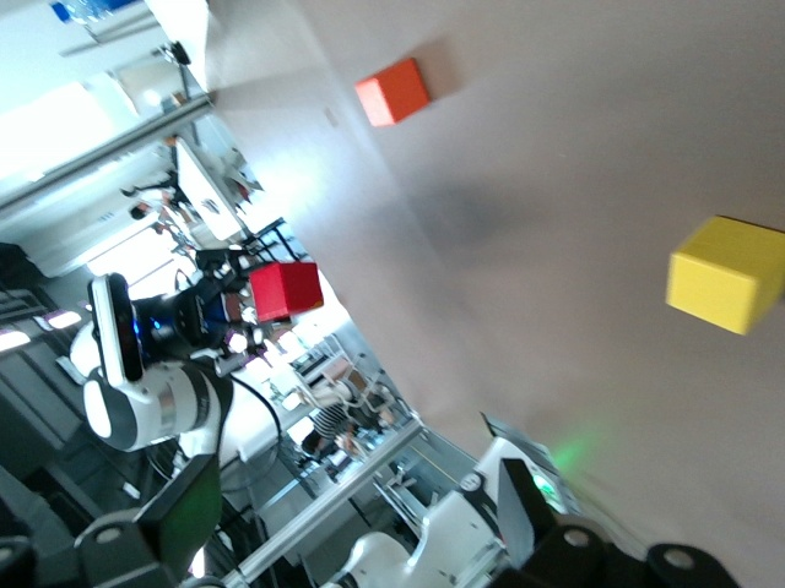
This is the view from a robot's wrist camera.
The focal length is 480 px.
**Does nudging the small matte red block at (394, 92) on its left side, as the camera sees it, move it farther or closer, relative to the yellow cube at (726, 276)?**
Closer.

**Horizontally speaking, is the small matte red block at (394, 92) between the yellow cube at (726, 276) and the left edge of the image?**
Yes.

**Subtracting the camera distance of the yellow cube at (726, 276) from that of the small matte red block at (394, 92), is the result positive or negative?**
Positive.

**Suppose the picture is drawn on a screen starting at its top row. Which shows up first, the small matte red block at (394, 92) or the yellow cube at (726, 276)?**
The small matte red block.

